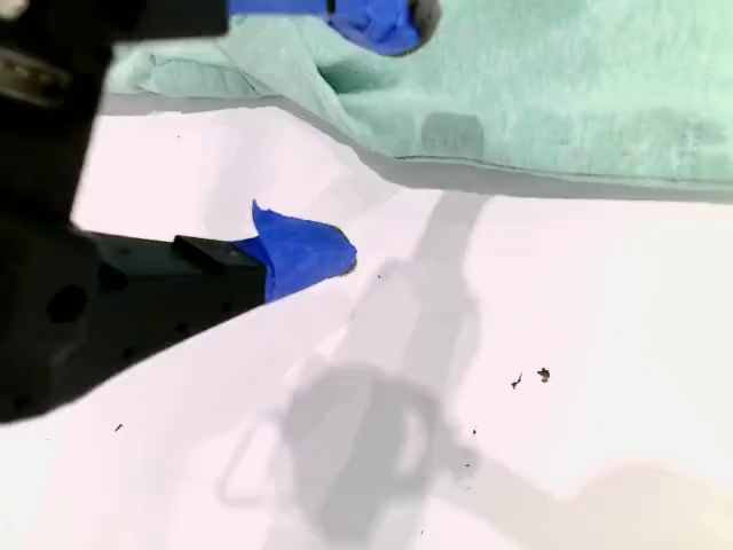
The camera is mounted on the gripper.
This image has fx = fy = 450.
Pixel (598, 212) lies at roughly 121 millimeters from the camera.
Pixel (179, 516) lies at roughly 170 millimeters from the camera.
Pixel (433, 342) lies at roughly 136 millimeters from the camera.
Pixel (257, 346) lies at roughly 172 millimeters from the camera.
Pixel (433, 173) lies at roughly 152 millimeters from the camera.
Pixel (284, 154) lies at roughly 196 millimeters from the camera.
